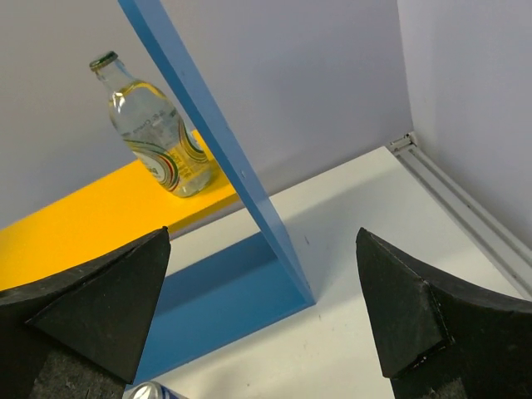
Question: Is the target, the yellowish bottle, left or right of where the fingers are? Use a full sentence.
Answer: To center on the yellowish bottle, the arm must translate left.

